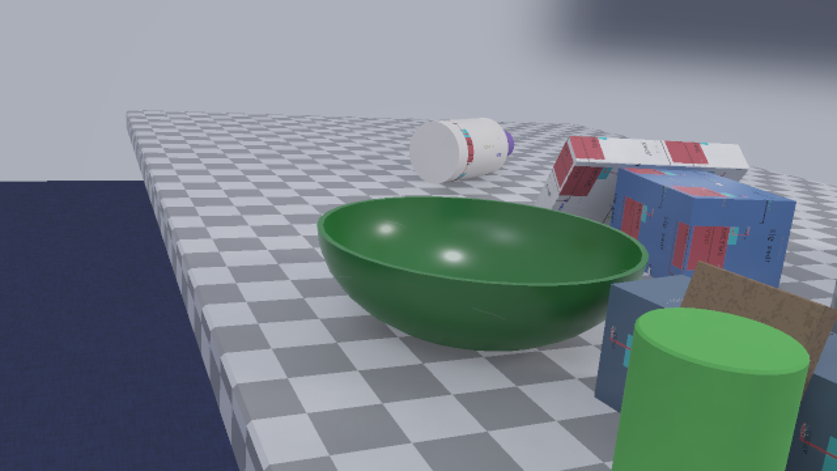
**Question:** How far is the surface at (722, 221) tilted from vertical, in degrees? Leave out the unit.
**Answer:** 0

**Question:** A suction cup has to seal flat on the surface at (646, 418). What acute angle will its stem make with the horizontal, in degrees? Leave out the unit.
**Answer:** 0

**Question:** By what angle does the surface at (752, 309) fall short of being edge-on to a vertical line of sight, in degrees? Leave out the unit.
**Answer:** 18

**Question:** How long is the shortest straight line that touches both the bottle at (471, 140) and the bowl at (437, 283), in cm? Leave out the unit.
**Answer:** 27.4

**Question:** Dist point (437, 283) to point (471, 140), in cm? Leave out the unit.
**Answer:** 45.7

